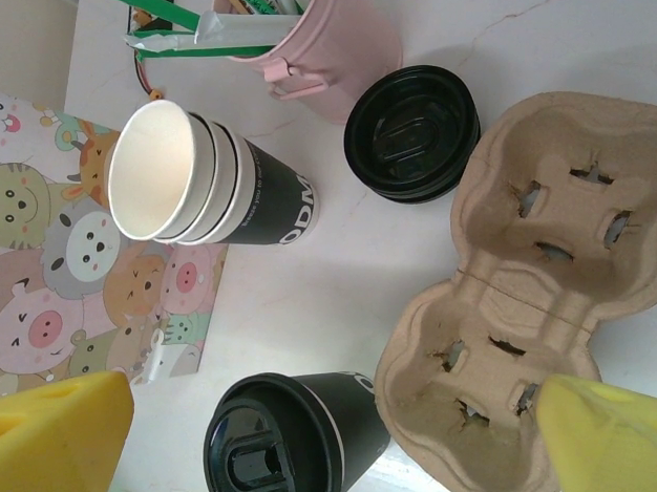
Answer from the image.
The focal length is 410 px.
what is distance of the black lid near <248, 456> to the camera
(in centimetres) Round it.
about 21 centimetres
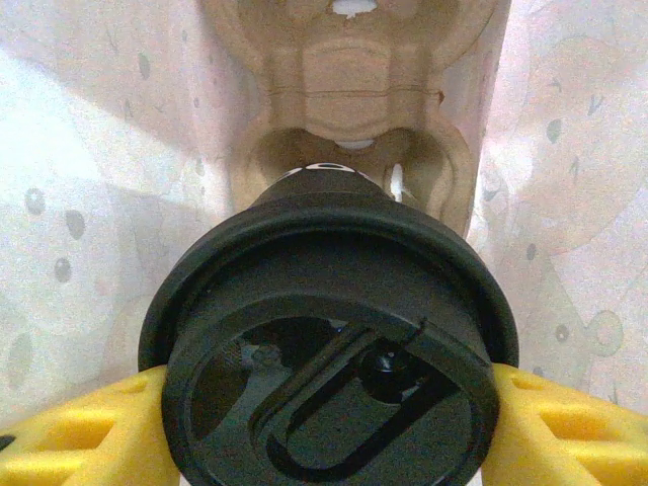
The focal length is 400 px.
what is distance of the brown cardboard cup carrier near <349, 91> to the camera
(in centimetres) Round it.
about 16 centimetres
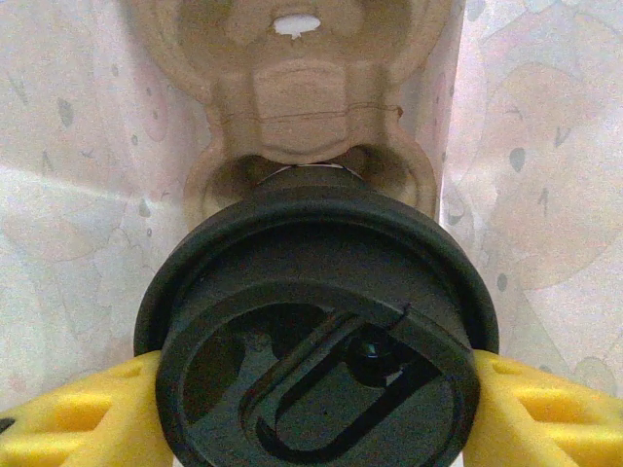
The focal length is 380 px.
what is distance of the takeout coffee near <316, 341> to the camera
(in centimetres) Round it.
about 7 centimetres
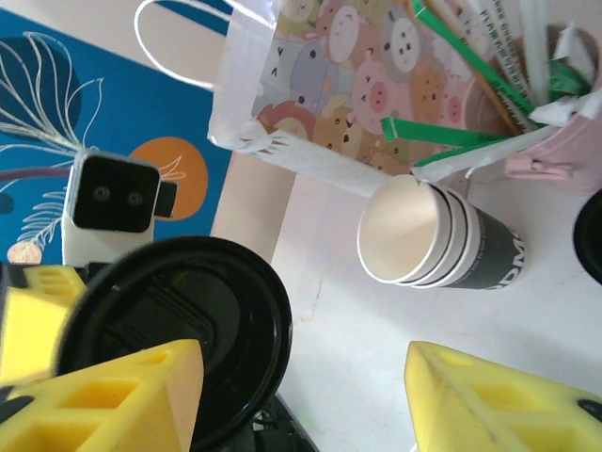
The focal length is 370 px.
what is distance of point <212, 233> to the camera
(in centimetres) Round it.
about 77 centimetres
